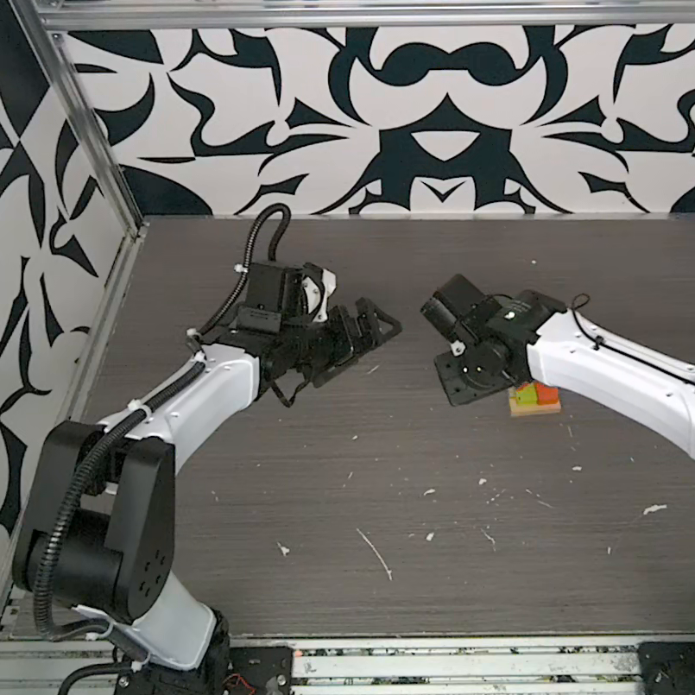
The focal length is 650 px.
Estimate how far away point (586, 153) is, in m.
1.178
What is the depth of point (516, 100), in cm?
109.9
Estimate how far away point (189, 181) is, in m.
1.213
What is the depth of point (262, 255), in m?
1.236
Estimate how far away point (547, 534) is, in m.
0.869
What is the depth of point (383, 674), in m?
0.765
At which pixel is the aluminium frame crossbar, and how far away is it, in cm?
(230, 7), 96.6 cm
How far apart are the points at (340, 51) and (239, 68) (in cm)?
16.3
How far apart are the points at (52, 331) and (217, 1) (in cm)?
56.9
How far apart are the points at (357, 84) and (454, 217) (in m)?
0.324
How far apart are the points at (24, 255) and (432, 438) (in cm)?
65.4
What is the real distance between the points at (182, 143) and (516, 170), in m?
0.599
